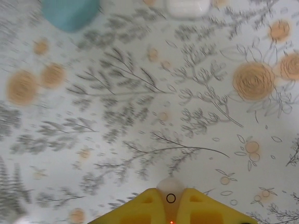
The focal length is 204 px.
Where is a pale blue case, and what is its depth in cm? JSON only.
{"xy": [70, 10], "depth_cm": 20.7}
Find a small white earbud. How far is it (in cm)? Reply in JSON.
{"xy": [171, 189], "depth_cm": 9.0}
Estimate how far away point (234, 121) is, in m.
0.203
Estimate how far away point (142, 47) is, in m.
0.219
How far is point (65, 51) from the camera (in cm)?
23.2
